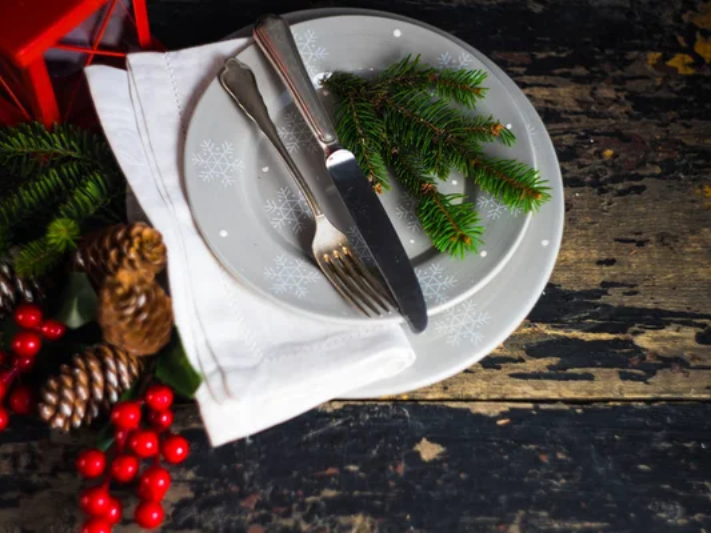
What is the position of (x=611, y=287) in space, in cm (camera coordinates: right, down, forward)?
(25, 2, 71)

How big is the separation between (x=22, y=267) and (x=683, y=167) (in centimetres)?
63

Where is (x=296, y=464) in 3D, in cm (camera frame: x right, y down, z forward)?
(-5, 17, 63)

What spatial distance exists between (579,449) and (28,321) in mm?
476

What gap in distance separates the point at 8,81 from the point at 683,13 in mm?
700

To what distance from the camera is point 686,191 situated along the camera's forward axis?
748 mm

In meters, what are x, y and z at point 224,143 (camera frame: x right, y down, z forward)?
(-0.11, -0.10, 0.63)

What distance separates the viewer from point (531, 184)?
23.8 inches

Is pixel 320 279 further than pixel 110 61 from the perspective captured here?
No

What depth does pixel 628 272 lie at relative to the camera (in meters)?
0.72

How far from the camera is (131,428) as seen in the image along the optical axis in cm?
57

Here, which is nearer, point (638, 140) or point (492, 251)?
point (492, 251)

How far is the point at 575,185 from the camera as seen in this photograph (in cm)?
74

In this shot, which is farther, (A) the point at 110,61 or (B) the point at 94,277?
(A) the point at 110,61

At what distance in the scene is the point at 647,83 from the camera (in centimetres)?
79

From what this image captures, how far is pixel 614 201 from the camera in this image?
0.74 metres

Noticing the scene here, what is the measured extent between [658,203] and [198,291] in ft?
1.53

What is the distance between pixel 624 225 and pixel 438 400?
0.26 m

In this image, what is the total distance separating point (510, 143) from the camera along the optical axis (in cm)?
63

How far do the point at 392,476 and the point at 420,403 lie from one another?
7cm

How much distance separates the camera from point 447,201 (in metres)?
0.61
